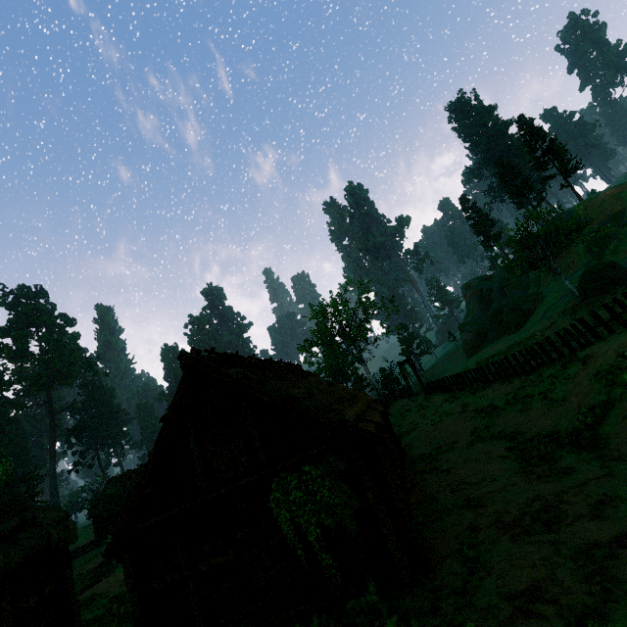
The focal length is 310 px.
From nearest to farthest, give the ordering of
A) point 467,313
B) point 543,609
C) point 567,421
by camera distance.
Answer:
point 543,609 < point 567,421 < point 467,313

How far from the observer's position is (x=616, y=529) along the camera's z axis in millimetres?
6496

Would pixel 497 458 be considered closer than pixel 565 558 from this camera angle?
No

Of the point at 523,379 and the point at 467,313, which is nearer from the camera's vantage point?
the point at 523,379

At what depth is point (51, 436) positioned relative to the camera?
214ft

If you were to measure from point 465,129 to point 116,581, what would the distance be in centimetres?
9498

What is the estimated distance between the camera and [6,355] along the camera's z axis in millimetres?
62719

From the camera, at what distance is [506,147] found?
2731 inches

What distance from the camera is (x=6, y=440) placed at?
2493 inches

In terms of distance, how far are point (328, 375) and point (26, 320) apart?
218 ft

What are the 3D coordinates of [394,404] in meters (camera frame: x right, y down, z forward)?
(8.97, 10.05, 34.78)

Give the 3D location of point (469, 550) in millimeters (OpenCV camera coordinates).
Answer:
(3875, 5867, 7773)

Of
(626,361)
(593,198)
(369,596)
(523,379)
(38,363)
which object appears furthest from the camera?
(38,363)

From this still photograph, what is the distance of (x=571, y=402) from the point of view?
1277 cm

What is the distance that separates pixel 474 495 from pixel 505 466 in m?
2.10

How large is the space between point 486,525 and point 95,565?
29268 mm

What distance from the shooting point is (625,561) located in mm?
5680

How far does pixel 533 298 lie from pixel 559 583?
45028mm

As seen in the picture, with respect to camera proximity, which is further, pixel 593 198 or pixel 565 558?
pixel 593 198

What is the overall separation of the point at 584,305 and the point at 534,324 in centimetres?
842

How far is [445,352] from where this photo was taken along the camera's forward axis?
71250 millimetres

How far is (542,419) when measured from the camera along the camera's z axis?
13.8 m

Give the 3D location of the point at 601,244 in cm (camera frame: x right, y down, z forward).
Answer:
(3448, -828, 3759)
